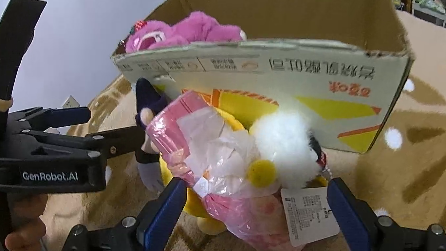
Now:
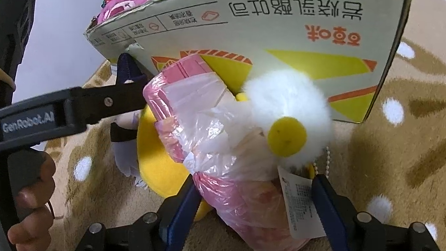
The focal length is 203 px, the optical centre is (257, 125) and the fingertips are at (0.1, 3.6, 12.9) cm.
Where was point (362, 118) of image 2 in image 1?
[365, 149]
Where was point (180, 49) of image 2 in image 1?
[214, 87]
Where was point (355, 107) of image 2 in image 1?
[361, 141]
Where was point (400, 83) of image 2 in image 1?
[400, 113]
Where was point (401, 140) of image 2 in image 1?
[399, 162]
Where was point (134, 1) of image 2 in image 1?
[164, 32]
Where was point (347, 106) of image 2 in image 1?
[354, 140]
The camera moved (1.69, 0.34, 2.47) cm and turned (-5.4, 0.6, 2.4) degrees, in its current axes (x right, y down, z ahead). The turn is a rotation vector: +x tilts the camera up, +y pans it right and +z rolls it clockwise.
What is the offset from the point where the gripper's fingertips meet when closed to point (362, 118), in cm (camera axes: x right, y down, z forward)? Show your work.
Match in image 1: (365, 149)
Lens distortion: too large to triangulate
Estimated depth ~ 12.6 cm
Right of the camera ~ 7.2 cm
Down from the camera ~ -0.4 cm
From the fingertips = (right, down, depth) - fingertips = (7.2, -0.4, 12.6) - (0.1, 3.6, 12.9) = (7.1, -4.0, -0.3) cm
Between the fingers? no
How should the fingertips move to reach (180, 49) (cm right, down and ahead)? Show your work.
Match in image 1: (214, 87)
Lens distortion: too large to triangulate
Estimated depth ~ 11.2 cm
Right of the camera ~ -4.8 cm
Down from the camera ~ -4.7 cm
From the fingertips = (right, down, depth) - fingertips = (-4.8, -4.7, 11.2) - (0.1, 3.6, 12.9) = (-4.9, -8.3, -1.7) cm
Between the fingers? no
